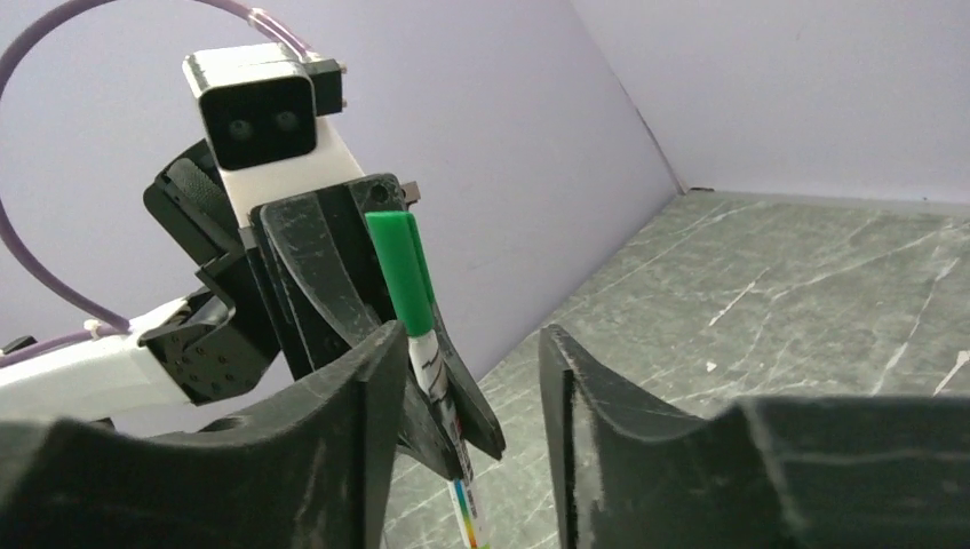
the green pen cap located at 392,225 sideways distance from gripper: Left by 24 mm.
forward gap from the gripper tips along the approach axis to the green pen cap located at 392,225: 23 mm.
